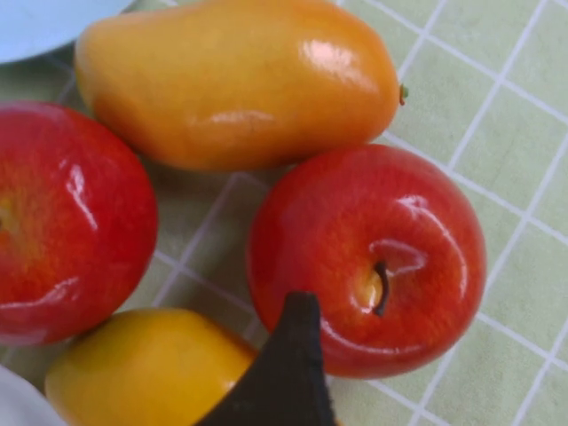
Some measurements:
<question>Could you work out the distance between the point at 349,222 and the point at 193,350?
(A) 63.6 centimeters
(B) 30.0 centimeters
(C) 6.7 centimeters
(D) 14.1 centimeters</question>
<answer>(C)</answer>
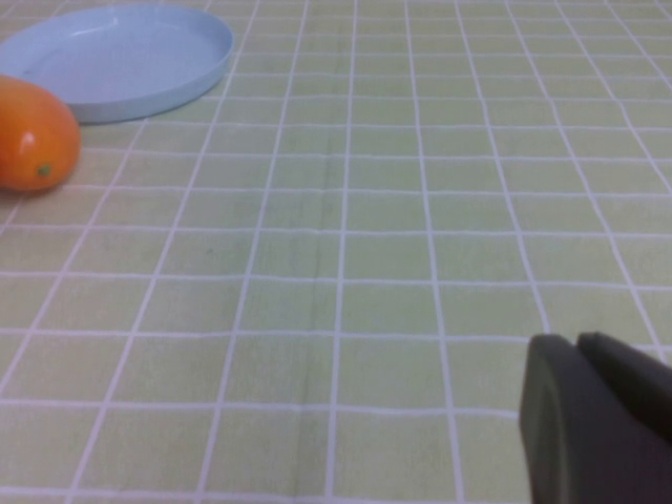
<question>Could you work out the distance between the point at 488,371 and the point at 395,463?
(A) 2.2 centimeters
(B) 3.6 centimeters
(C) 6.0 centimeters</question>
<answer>(C)</answer>
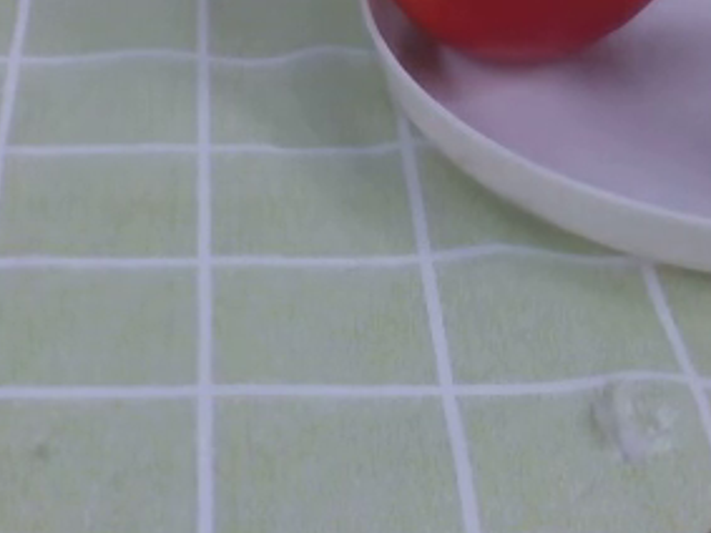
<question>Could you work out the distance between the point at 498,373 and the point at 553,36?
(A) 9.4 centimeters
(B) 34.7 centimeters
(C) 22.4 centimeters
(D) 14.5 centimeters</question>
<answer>(A)</answer>
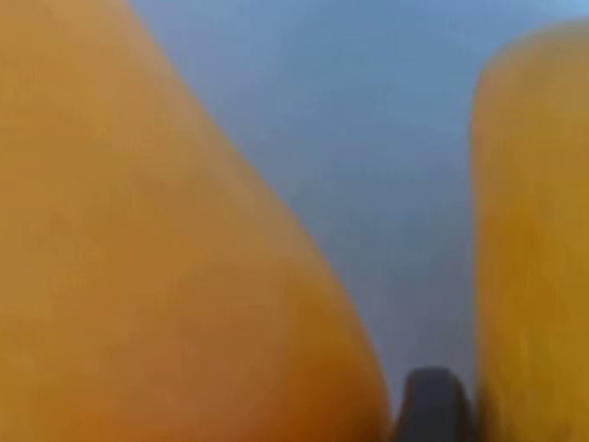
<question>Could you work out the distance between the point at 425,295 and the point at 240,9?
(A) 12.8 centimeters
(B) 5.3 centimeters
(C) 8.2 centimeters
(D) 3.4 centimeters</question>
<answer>(B)</answer>
